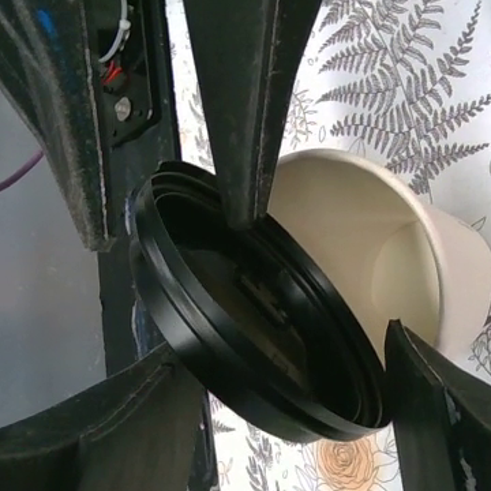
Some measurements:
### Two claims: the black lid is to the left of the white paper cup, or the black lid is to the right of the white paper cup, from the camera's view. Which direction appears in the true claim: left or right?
Left

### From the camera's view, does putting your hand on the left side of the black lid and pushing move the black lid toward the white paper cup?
Yes

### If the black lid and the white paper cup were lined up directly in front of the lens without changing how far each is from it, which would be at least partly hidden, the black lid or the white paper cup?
The white paper cup

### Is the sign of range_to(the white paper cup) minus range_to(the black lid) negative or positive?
Positive

